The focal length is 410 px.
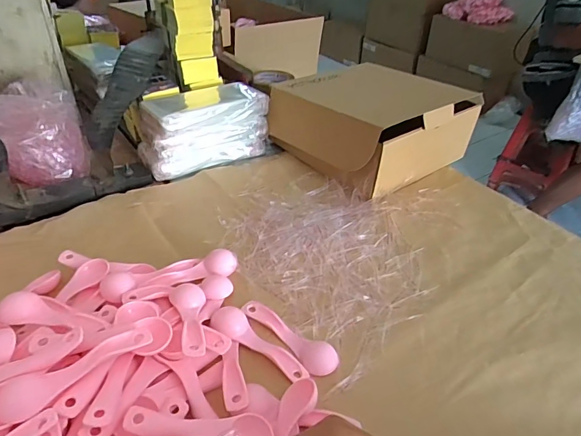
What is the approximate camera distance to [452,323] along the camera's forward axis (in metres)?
0.436

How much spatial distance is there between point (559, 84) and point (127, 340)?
1961mm

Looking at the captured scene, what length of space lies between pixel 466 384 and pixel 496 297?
0.409 ft

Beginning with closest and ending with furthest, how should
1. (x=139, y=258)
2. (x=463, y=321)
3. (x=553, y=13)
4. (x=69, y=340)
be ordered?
(x=69, y=340), (x=463, y=321), (x=139, y=258), (x=553, y=13)

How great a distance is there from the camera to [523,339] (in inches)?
16.71

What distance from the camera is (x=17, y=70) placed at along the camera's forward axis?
70.1 centimetres

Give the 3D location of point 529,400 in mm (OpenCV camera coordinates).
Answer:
(218, 167, 378)

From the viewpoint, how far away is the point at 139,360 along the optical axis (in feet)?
1.169

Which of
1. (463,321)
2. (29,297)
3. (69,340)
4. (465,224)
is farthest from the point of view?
(465,224)

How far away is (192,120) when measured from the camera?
62.4 cm

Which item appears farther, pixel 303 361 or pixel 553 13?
pixel 553 13

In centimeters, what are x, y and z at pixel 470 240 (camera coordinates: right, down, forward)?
(23.8, 2.9, 54.7)

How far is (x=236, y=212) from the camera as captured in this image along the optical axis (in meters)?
0.582

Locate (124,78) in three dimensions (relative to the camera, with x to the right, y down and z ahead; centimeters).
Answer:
(-26.9, -22.5, 67.0)

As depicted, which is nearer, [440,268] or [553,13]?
[440,268]

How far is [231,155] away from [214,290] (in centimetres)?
30.1

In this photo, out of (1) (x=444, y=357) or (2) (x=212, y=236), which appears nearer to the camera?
(1) (x=444, y=357)

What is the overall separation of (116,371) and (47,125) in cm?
41.5

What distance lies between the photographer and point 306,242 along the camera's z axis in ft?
1.707

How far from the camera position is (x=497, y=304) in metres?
0.458

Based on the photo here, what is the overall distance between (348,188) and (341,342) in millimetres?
286

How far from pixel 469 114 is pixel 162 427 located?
2.051ft

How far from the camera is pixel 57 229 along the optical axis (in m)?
0.544
